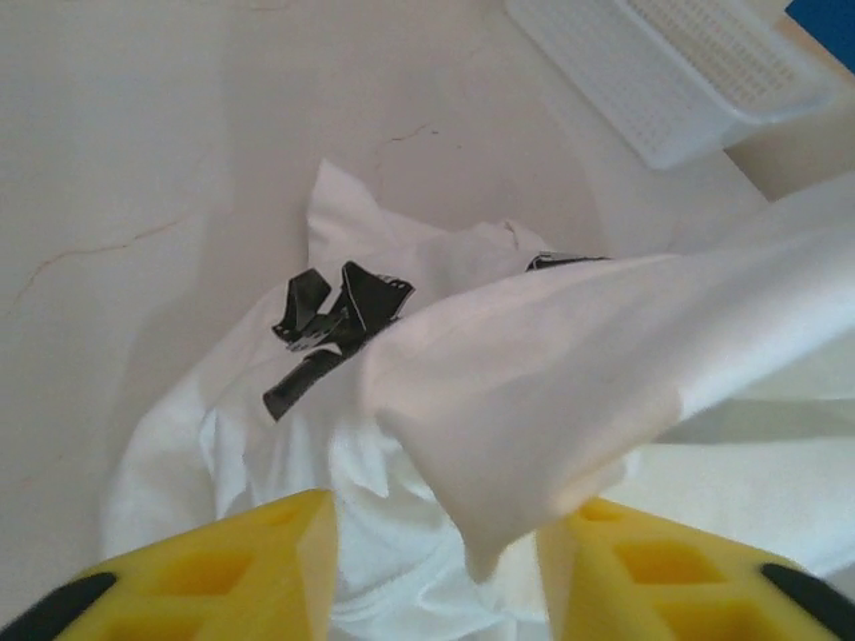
### Forward distance along the approach axis, fingertips to the black label at (334,314)?
A: 0.895 m
B: 0.316 m
C: 0.187 m
D: 0.531 m
C

### Lateral offset direction of the black label at (334,314) relative to the TCP: left or right?
A: right
B: left
B

